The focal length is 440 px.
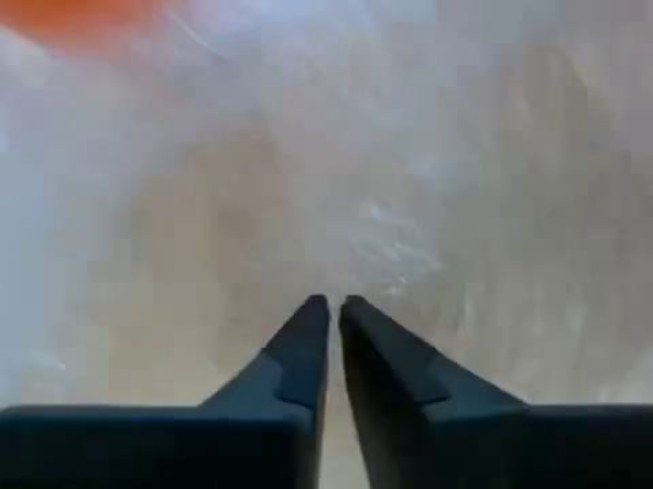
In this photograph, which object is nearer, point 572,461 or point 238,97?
point 572,461

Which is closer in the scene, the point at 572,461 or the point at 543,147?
the point at 572,461

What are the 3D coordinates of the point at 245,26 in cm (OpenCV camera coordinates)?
(-2.8, -7.4, 14.9)

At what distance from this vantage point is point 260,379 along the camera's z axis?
6.1cm

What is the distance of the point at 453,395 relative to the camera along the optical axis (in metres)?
0.059

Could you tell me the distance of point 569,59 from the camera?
0.415 ft

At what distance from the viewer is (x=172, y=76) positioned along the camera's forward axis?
0.154 metres

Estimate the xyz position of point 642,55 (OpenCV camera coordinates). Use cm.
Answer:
(8.5, -5.1, 12.3)

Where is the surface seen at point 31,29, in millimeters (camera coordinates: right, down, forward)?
(-117, -86, 169)

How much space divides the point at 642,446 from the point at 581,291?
96mm

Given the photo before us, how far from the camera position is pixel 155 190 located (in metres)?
0.154

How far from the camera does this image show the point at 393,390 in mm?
66

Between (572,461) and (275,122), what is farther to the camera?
(275,122)

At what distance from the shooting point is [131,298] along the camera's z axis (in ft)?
0.506

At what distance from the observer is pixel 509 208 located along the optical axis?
128 mm

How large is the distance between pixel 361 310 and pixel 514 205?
6.3 centimetres

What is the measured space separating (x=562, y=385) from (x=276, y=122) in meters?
0.115

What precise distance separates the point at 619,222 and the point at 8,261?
21.0 cm

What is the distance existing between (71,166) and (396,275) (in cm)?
12.7

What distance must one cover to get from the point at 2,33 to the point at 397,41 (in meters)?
0.160

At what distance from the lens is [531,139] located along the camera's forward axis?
0.419 feet
